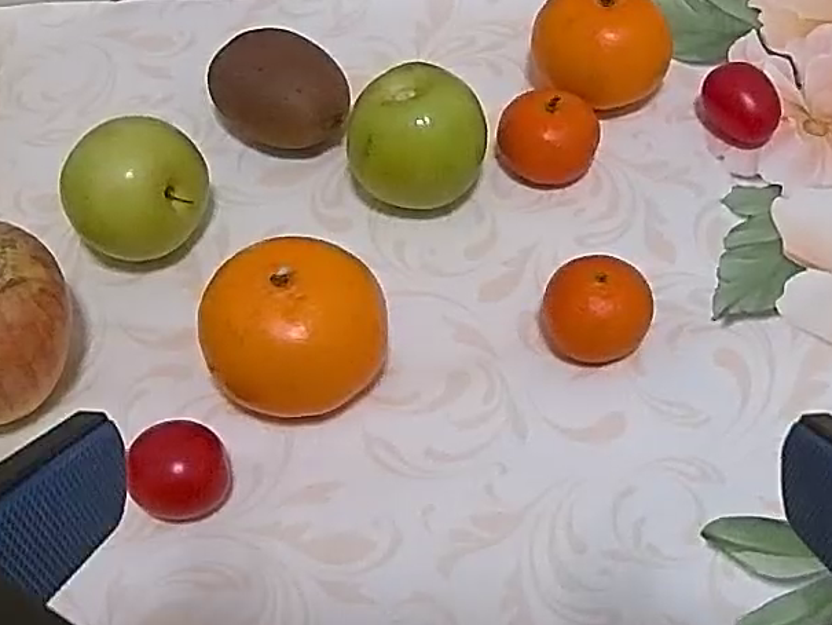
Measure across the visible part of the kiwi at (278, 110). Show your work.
Physical size ≈ 5.3 cm
Endpoints: (278, 28), (278, 156)
Size in the image = 156 - 28 = 128 px
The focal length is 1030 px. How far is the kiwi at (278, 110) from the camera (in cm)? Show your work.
Depth = focal length * physical size / size in the image = 1030 * 5.3 / 128 = 42.6 cm
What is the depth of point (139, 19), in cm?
48.3
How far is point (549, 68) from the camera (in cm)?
42.0
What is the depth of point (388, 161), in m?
0.372
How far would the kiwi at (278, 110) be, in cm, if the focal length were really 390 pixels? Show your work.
Depth = focal length * physical size / size in the image = 390 * 5.3 / 128 = 16.1 cm
